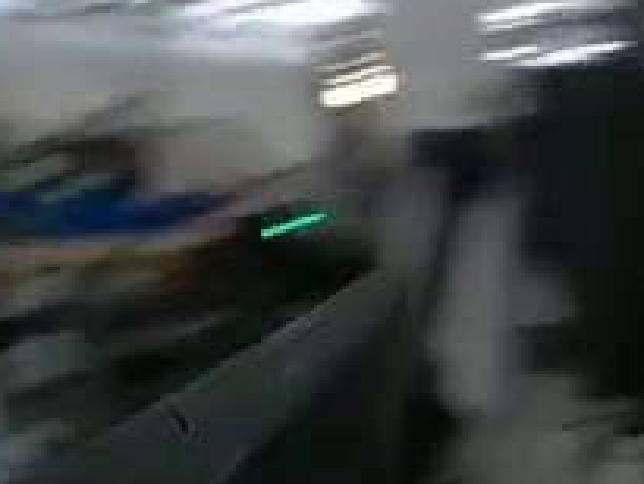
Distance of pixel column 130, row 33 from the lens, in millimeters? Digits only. 4124
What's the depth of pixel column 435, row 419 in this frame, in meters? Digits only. 0.975
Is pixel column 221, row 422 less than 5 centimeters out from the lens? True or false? False.
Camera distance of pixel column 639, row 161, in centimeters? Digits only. 79.4
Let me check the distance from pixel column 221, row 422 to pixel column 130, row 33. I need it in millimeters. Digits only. 4189
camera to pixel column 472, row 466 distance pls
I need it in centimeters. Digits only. 98.9
